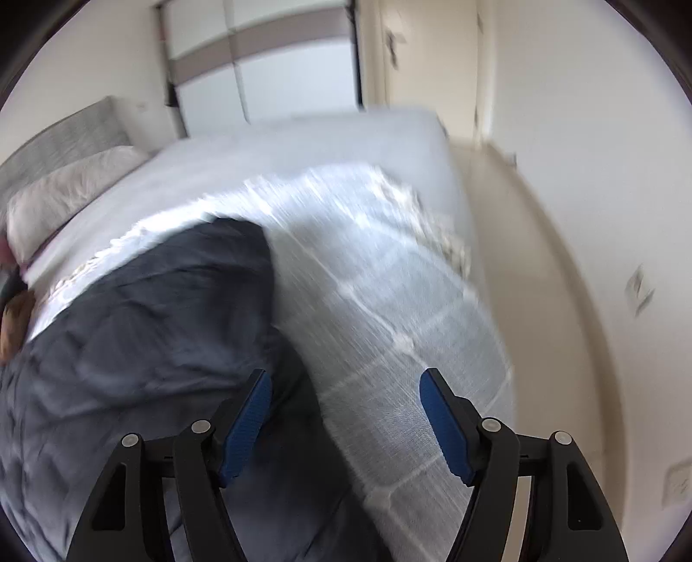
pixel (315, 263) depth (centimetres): 25.8
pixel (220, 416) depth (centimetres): 7.6
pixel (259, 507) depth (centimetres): 10.3
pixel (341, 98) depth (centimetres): 149.2
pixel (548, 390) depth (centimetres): 60.3
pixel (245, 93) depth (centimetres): 148.0
